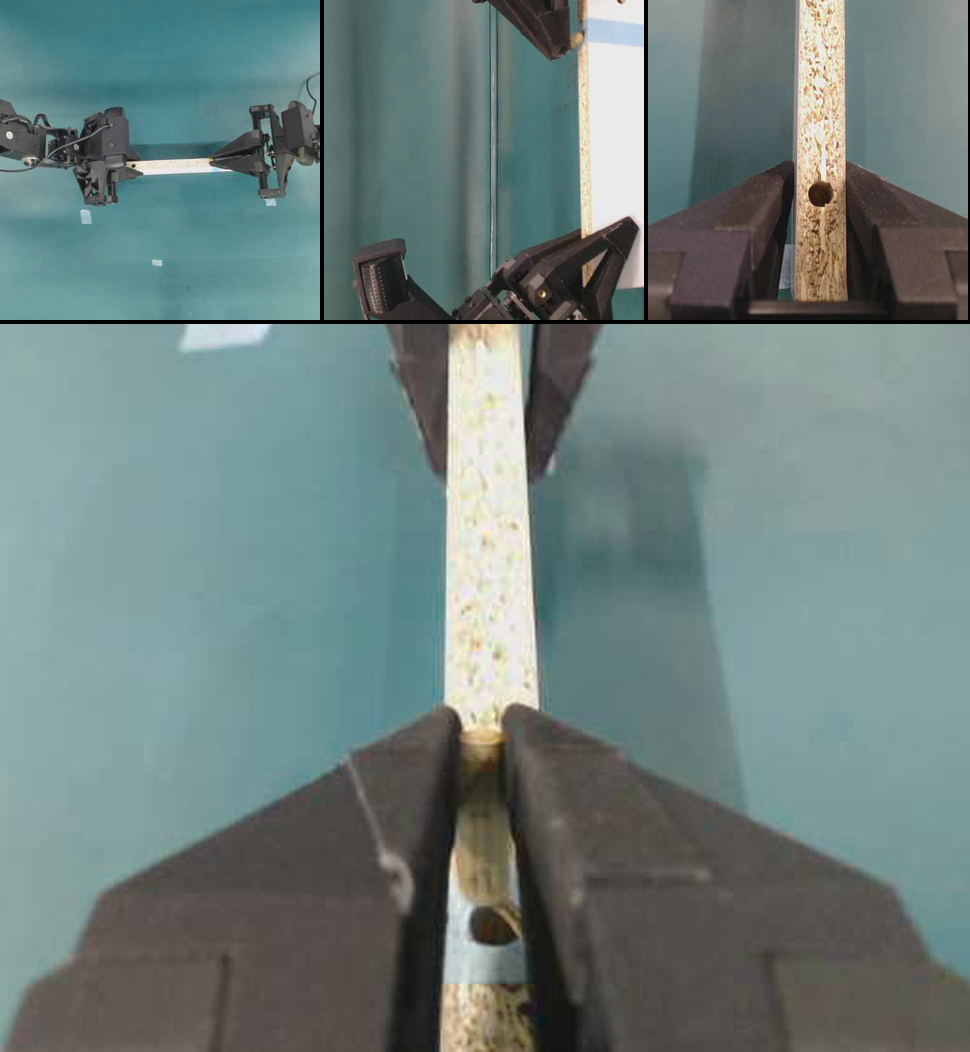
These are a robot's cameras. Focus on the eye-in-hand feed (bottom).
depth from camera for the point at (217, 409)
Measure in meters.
0.363 meters
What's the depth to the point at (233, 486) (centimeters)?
34.0 centimeters
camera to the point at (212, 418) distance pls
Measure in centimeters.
36.1 centimeters
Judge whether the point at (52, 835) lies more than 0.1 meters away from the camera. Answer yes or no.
yes
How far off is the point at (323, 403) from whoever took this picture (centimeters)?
36.1 centimeters
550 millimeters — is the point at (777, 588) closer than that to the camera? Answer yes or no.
yes
